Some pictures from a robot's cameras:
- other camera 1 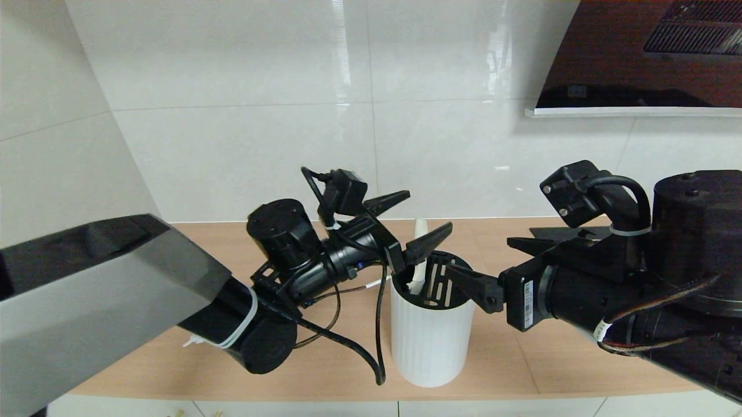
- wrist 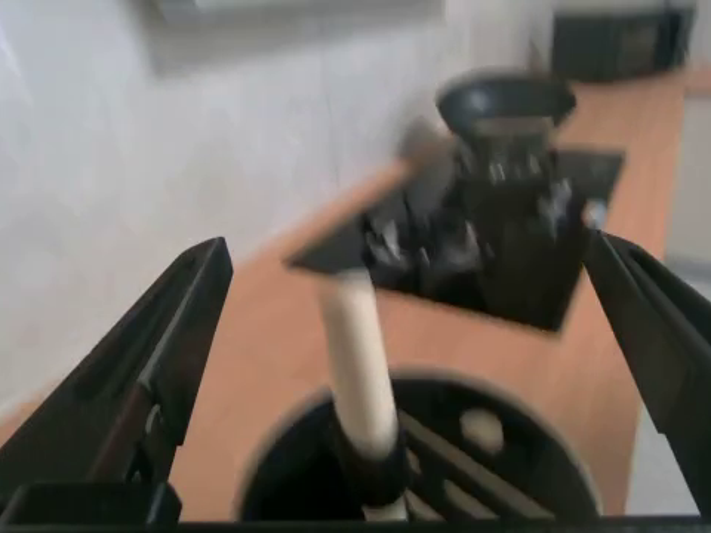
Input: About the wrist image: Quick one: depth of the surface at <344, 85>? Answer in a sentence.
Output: The surface at <344, 85> lies at roughly 34.7 inches from the camera.
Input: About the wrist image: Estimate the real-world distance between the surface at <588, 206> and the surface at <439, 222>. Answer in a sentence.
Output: The surface at <588, 206> and the surface at <439, 222> are 10.8 inches apart.
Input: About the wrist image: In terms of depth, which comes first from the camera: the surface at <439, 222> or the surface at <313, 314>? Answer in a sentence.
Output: Of the two, the surface at <439, 222> and the surface at <313, 314>, the one nearest the camera is the surface at <313, 314>.
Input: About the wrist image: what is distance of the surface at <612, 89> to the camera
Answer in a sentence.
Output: The camera sees the surface at <612, 89> at a depth of 58.0 inches.
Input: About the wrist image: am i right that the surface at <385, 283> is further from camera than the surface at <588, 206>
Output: nope
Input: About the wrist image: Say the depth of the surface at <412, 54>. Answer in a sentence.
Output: Relative to the camera, the surface at <412, 54> sits at a depth of 42.6 inches.
